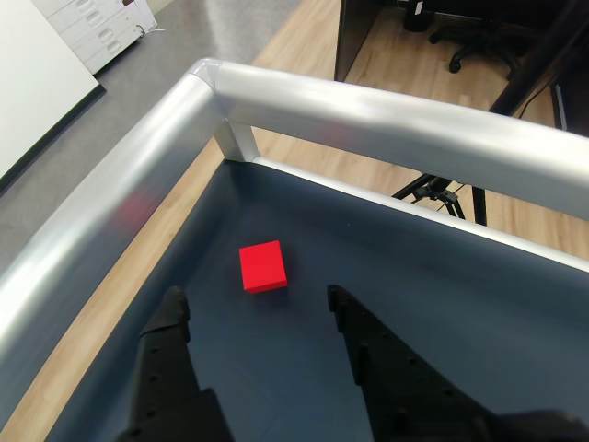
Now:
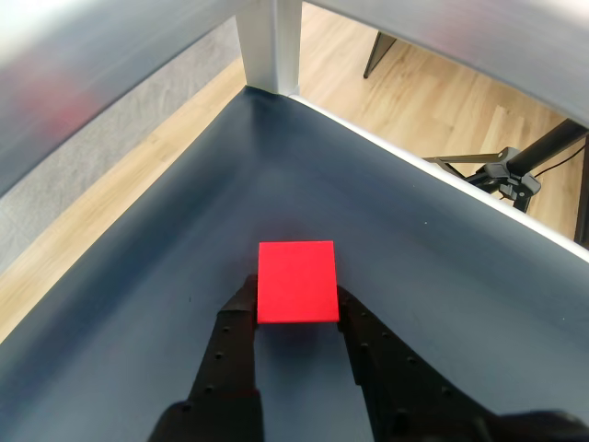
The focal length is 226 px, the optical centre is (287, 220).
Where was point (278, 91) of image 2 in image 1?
[245, 160]
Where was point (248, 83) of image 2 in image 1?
[225, 157]
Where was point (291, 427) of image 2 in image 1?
[281, 359]
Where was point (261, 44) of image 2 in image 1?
[227, 140]
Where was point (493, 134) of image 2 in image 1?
hidden
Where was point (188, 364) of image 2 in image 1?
[217, 335]
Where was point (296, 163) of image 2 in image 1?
[263, 203]
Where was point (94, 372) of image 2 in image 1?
hidden
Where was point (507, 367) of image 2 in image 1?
[407, 303]
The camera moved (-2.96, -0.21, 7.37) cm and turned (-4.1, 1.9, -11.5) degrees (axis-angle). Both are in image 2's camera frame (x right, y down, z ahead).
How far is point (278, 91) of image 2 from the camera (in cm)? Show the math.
In image 1: (245, 160)
Lens distortion: small
Corrected for the turn = (245, 160) rotated by (4.1, -1.9, 11.5) degrees = (251, 134)
Parallax in y = 134 - 91 = 43 px
Pixels from centre = 134 - 220 = -86 px
Depth = (focal length * move down - pixels from centre * move ahead) / parallax = (226 * (-0.21) - (-86) * 7.37) / 43 = (-47.46 - (-633.82)) / 43 = 586.36 / 43 = 13.6 cm
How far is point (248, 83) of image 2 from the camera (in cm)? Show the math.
In image 1: (225, 157)
Lens distortion: small
Corrected for the turn = (225, 157) rotated by (4.1, -1.9, 11.5) degrees = (231, 126)
Parallax in y = 126 - 83 = 43 px
Pixels from centre = 126 - 220 = -94 px
Depth = (focal length * move down - pixels from centre * move ahead) / parallax = (226 * (-0.21) - (-94) * 7.37) / 43 = (-47.46 - (-692.78)) / 43 = 645.32 / 43 = 15.0 cm
